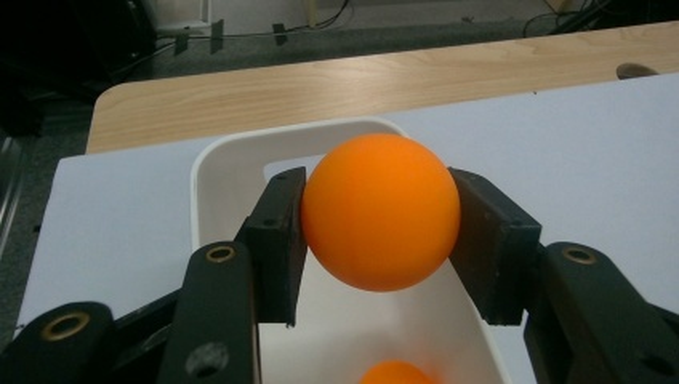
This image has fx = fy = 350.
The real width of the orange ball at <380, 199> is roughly 4.0 cm.
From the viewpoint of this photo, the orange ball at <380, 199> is 8.2 cm away.
